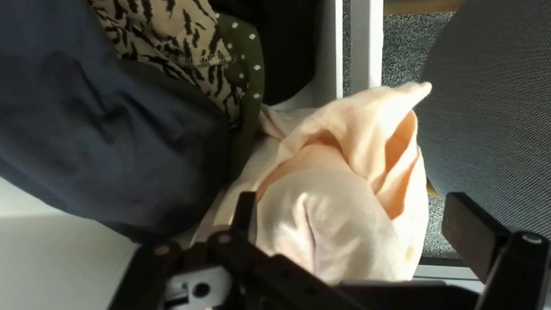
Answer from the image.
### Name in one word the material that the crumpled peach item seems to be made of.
Fabric

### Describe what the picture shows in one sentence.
A robot gripper is positioned over a crumpled peach cloth at the edge of a white container that holds dark and patterned fabrics.

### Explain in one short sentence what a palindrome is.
A palindrome is a word or phrase that reads the same forwards and backwards.

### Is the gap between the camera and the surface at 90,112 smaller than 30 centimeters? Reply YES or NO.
YES

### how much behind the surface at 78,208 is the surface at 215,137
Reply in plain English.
Depth difference is 3 centimeters.

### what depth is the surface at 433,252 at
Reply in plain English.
It's roughly 108 centimeters from the lens.

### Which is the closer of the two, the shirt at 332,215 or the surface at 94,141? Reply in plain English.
Looks like the shirt at 332,215.

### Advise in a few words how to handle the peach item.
Pinch a fold and lift gently.

